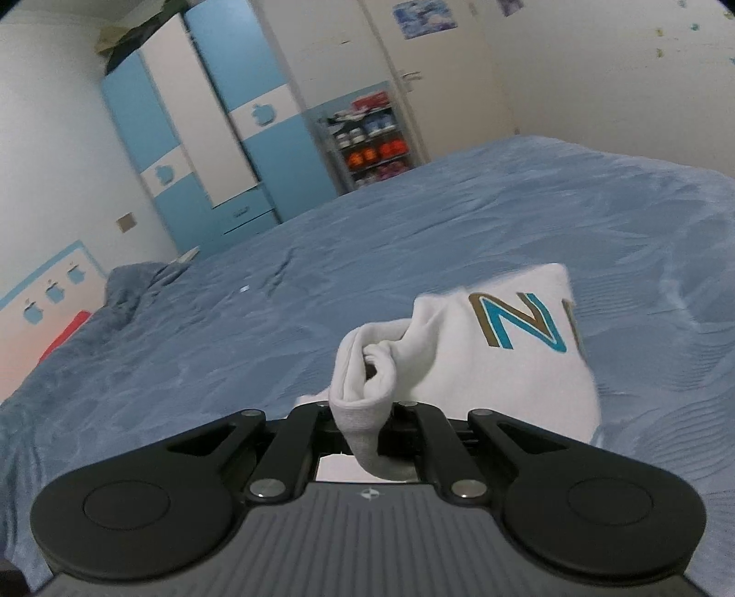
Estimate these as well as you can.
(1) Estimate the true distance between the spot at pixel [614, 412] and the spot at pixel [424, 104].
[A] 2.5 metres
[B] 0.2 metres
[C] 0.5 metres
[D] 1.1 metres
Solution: [A] 2.5 metres
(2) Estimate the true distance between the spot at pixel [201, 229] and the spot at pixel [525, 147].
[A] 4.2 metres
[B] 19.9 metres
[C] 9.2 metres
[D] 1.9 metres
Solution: [D] 1.9 metres
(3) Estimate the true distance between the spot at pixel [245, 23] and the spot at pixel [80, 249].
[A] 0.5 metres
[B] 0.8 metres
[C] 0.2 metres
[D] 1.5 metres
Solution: [D] 1.5 metres
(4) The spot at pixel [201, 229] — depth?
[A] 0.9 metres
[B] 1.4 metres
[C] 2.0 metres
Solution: [C] 2.0 metres
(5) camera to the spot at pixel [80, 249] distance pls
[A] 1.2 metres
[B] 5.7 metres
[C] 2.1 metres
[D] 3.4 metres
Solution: [A] 1.2 metres
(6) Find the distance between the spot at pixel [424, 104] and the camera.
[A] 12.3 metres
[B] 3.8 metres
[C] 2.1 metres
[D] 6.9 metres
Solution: [C] 2.1 metres
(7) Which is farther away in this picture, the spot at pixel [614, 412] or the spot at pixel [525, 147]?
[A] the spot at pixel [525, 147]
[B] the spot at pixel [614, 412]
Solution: [A] the spot at pixel [525, 147]
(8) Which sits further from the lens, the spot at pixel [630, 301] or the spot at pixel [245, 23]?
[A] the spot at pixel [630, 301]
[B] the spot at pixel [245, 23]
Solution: [B] the spot at pixel [245, 23]
